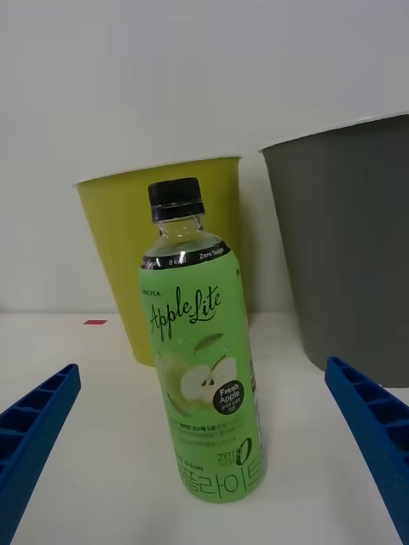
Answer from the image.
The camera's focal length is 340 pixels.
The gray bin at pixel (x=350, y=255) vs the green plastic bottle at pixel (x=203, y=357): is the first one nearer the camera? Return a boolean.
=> False
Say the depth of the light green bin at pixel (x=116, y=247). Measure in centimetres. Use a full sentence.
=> The light green bin at pixel (x=116, y=247) has a depth from the camera of 35.7cm.
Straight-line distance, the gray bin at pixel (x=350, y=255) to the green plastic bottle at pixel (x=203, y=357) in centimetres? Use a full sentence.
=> The gray bin at pixel (x=350, y=255) and the green plastic bottle at pixel (x=203, y=357) sit about 16.2cm from each other.
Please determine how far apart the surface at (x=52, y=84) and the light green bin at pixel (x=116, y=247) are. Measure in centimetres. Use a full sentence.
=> As the crow flies, the surface at (x=52, y=84) to the light green bin at pixel (x=116, y=247) is 33.4cm.
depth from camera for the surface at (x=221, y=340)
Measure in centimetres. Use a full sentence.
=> The surface at (x=221, y=340) has a depth from the camera of 18.6cm.
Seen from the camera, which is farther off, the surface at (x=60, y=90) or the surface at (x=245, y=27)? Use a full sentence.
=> Looking at the surface at (x=60, y=90) and the surface at (x=245, y=27), the one further back is the surface at (x=60, y=90).
